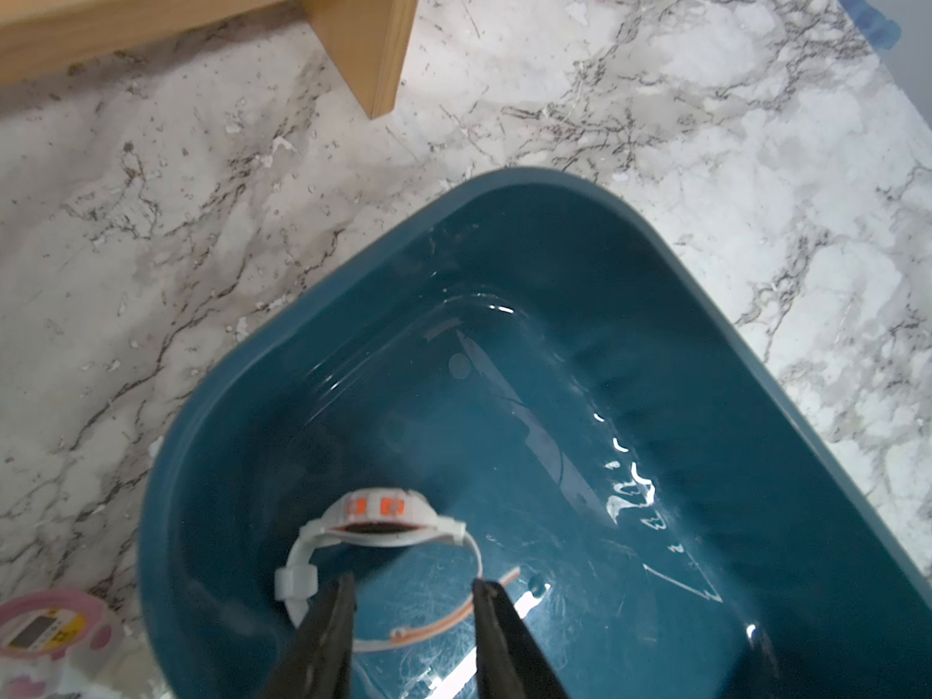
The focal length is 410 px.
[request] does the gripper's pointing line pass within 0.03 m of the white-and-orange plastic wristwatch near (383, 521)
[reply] Yes.
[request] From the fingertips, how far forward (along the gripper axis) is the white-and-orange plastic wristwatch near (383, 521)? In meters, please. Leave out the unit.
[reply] 0.033
